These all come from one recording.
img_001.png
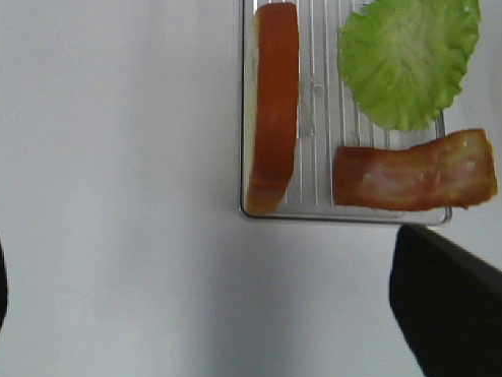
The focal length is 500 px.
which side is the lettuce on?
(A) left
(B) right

(B)

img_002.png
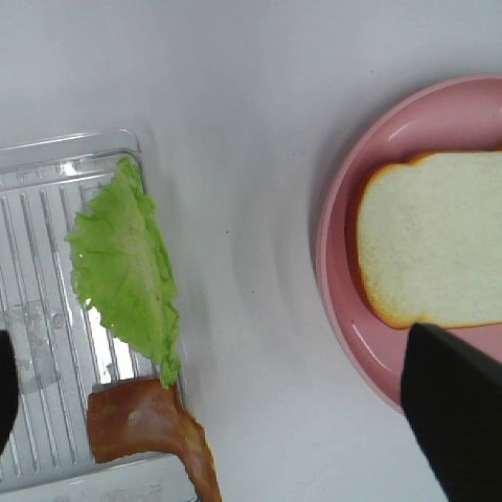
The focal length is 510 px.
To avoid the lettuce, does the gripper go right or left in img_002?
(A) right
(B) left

(A)

